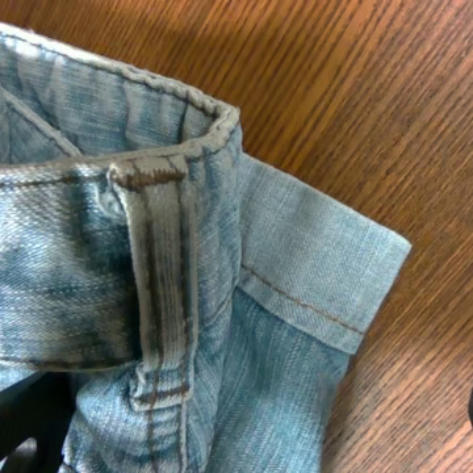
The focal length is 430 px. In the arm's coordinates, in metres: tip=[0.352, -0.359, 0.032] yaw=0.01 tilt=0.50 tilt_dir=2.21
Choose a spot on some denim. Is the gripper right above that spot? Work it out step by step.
Denim: at (84, 245)
Spot straight below the gripper: (296, 354)
Error right in the picture ~ -0.022 m
Error up in the picture ~ 0.034 m
Picture right, in the arm's axes = (cos(yaw), sin(yaw)) = (cos(0.01), sin(0.01)) = (1.000, 0.010)
Picture up, in the arm's axes = (-sin(yaw), cos(yaw)) = (-0.010, 1.000)
Move = error right * picture right + error up * picture up = -0.022 * (1.000, 0.010) + 0.034 * (-0.010, 1.000) = (-0.022, 0.034) m
Goal = tip + move = (0.352, -0.359) + (-0.022, 0.034) = (0.330, -0.325) m
Distance to move = sqrt((-0.022)**2 + 0.034**2) = 0.040 m
Lined up (within 0.02 m)? 0.040 >= 0.02, so no
